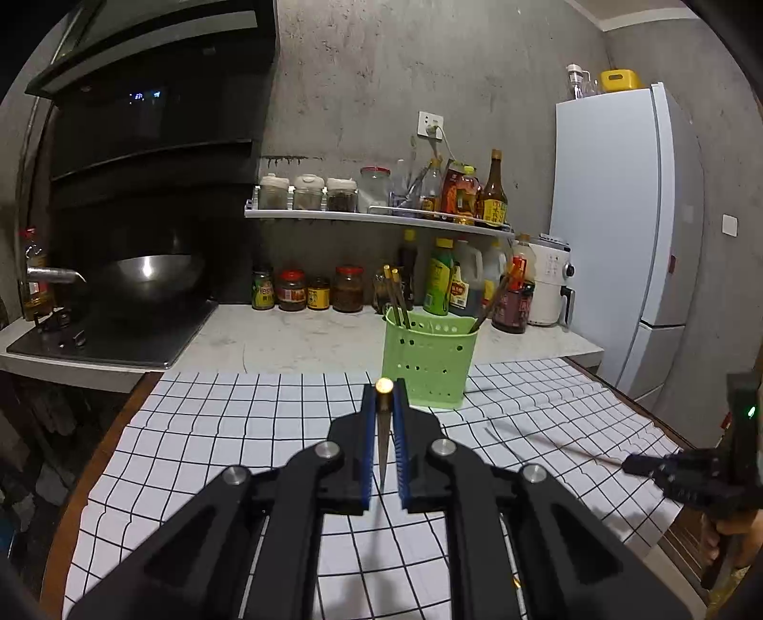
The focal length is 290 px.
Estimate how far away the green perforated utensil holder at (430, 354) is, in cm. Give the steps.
Real size ~ 13.3 cm
Edges: (383, 354), (470, 364)
Apparent size = sqrt((470 - 383)**2 + (364 - 354)**2) = 88 px
Depth = focal length * real size / apparent size = 290 * 13.3 / 88 = 43.8 cm
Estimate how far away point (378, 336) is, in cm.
71.7
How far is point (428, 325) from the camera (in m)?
0.49
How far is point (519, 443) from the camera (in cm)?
37.1
